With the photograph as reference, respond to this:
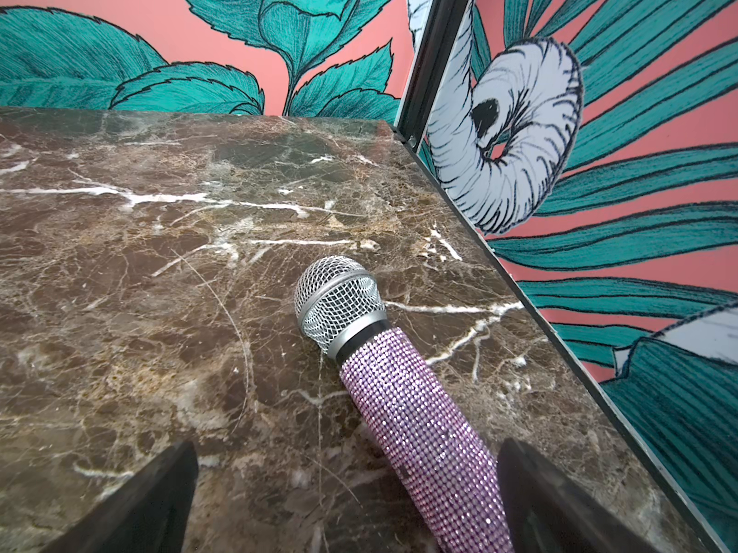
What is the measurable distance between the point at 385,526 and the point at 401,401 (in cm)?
5.3

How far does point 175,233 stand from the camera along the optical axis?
0.699 ft

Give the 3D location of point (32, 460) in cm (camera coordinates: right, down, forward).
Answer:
(-14.3, 7.3, 11.7)

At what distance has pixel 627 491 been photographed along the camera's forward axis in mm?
178

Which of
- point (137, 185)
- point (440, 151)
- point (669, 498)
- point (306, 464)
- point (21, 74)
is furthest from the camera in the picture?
point (440, 151)

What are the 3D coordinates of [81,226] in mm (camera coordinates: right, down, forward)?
(-199, -32, 197)

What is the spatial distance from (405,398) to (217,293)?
131 millimetres

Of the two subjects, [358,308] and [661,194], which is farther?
[661,194]

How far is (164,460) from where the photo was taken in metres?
0.08

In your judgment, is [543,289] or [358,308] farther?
[543,289]

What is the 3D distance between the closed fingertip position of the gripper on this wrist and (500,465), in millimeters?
47

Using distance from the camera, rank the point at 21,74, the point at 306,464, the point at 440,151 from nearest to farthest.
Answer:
the point at 306,464 < the point at 21,74 < the point at 440,151

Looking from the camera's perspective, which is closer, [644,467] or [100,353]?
[100,353]

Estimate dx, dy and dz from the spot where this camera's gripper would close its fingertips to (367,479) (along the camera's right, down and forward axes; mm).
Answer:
(7, 38, 53)

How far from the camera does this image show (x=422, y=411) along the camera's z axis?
0.14 m

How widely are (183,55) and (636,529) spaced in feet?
1.65

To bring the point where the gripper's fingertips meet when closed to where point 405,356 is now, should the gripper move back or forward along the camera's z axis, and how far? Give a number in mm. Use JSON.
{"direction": "forward", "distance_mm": 53}

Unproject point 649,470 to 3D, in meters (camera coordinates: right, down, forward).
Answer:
(0.159, 0.104, 0.190)

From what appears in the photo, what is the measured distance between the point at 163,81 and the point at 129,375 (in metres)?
0.32

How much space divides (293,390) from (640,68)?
32.3 centimetres

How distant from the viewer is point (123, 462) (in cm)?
12.5

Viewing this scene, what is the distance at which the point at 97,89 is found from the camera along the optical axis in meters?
0.31

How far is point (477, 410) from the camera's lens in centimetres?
18.5

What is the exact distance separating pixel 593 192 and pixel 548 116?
0.09m

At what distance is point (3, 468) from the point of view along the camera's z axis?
113mm

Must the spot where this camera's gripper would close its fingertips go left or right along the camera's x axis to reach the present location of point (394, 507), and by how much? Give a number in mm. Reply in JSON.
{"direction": "right", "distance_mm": 19}

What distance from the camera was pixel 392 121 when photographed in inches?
18.25
